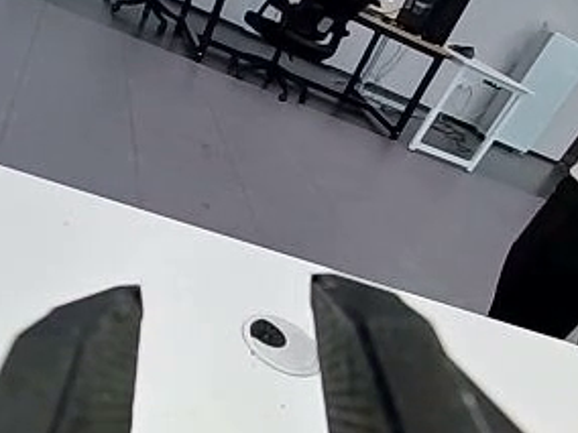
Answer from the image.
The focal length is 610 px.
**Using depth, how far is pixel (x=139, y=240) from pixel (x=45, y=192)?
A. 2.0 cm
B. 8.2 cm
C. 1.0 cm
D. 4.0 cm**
B

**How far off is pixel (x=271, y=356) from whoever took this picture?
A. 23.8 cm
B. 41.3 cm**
B

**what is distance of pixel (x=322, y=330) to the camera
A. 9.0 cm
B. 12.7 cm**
A

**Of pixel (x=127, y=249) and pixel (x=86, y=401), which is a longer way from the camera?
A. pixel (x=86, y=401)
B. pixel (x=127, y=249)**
B

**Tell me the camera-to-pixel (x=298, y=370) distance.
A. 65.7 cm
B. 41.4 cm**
B

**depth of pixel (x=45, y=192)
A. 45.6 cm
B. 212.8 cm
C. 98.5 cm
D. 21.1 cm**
A

